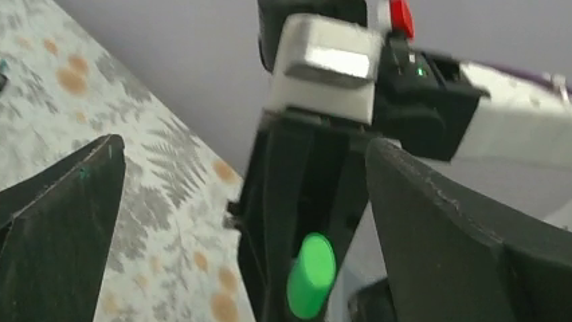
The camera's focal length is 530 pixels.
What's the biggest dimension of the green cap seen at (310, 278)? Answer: About 39 millimetres.
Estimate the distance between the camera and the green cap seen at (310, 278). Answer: About 228 millimetres.
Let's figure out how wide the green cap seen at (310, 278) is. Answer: About 20 millimetres.
